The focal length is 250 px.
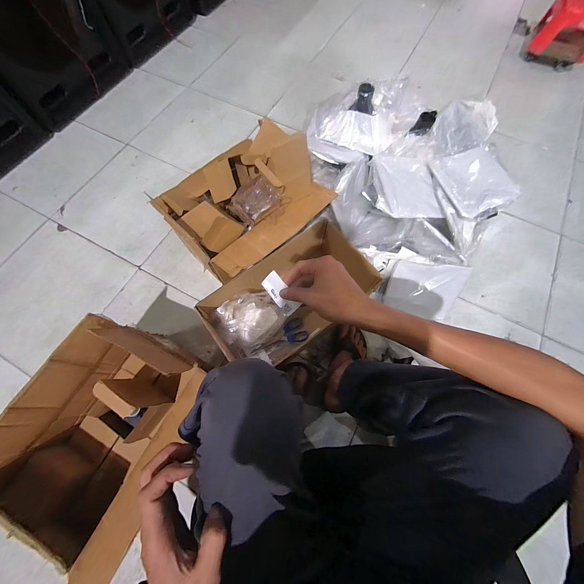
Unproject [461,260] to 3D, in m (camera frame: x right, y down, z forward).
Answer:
(0.470, -0.087, 0.691)

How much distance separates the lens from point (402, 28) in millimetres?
1224

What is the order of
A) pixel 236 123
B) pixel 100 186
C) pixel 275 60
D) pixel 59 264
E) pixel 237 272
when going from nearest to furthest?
pixel 237 272
pixel 59 264
pixel 100 186
pixel 236 123
pixel 275 60

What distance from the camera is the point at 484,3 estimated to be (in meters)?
1.289

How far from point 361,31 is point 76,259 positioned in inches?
63.30

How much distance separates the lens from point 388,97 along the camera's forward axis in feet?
2.336

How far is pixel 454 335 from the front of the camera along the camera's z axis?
27.0 cm

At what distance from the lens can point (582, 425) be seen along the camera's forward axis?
8.48 inches

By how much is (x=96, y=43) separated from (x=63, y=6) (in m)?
0.108

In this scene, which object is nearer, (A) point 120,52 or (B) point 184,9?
(A) point 120,52

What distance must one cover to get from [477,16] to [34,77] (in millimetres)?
1973

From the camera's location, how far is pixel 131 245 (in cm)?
82.2

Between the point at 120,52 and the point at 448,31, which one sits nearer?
the point at 120,52

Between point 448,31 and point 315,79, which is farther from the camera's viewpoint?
point 448,31

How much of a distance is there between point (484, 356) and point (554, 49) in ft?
5.354

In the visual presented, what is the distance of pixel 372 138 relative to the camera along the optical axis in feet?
2.416

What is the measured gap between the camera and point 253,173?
729 mm

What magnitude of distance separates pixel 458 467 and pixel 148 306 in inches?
31.20

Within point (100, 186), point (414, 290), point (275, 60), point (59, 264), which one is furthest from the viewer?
point (275, 60)

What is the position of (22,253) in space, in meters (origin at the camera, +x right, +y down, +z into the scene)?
(-0.865, -0.124, 0.798)

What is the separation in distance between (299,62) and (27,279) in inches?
53.64

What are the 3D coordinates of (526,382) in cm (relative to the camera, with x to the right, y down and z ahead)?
(22.6, 8.7, 24.0)

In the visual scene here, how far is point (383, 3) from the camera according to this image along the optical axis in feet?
4.259
